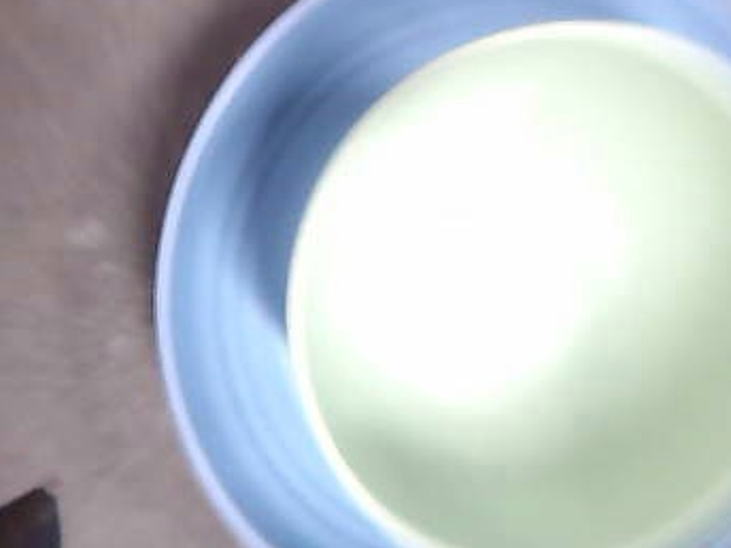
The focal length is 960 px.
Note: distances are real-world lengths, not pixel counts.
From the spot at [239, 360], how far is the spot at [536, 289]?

8.8 centimeters

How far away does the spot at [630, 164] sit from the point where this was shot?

26.6 centimeters

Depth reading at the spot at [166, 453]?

27.1 centimeters

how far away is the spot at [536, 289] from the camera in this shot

28.1 centimeters

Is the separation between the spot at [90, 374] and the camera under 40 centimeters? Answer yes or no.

yes

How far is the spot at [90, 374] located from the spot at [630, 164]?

15.9 centimeters

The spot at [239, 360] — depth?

26.2 centimeters

